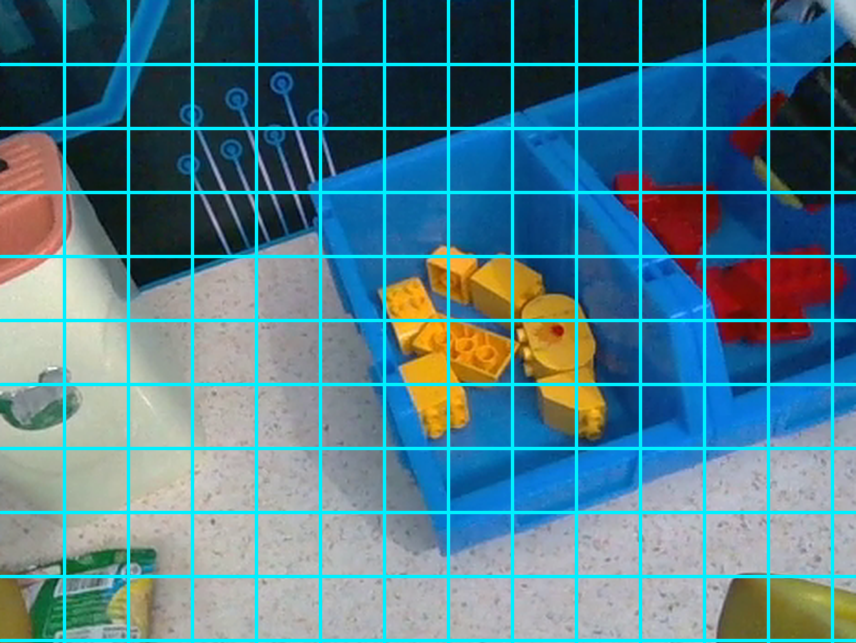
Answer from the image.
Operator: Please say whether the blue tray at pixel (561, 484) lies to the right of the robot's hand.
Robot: Yes.
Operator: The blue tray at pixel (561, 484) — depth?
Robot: Approx. 0.363 m.
